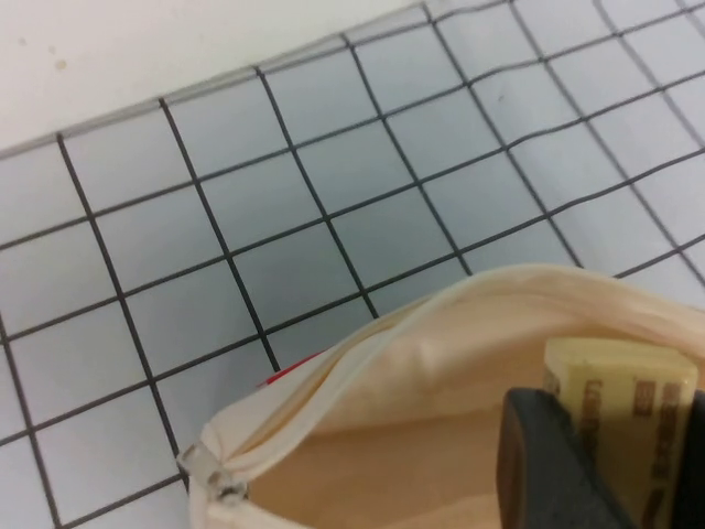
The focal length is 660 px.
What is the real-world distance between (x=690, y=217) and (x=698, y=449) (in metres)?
0.313

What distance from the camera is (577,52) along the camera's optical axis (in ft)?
1.365

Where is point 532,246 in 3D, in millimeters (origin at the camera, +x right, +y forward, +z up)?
(101, 365, 15)

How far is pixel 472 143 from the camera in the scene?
0.388 meters

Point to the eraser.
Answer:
(622, 386)

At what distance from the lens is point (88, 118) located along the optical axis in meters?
0.374

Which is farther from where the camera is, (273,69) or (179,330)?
(273,69)

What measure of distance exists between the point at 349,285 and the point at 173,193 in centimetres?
10.9

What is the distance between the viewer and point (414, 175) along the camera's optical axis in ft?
1.240

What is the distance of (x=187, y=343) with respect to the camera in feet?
1.088

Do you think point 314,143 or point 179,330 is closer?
point 179,330

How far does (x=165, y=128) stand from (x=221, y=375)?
0.147 metres

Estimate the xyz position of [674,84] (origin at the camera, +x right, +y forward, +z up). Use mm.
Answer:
(200, 411, 116)

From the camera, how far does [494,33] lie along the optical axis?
41.8 cm

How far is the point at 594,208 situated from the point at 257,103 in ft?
0.660

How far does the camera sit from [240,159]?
0.373 m

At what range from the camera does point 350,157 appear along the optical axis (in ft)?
1.246
